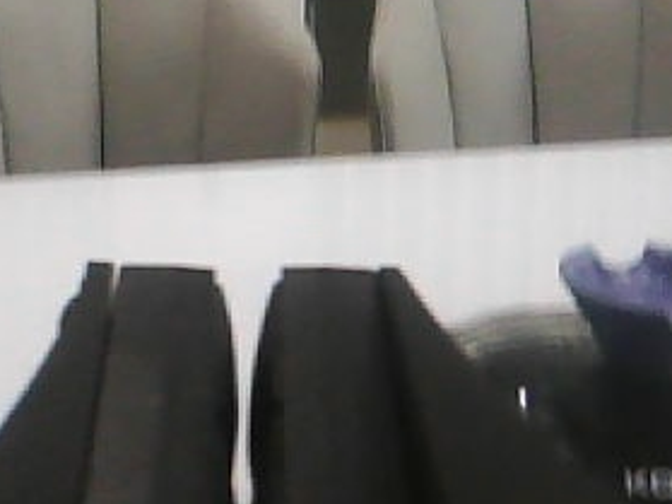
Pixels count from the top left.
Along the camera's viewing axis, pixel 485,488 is 8 cm out.
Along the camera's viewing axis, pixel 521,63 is 146 cm out.
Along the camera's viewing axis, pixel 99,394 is 10 cm out.
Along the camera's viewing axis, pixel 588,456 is 37 cm out.
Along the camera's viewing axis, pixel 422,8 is 137 cm out.
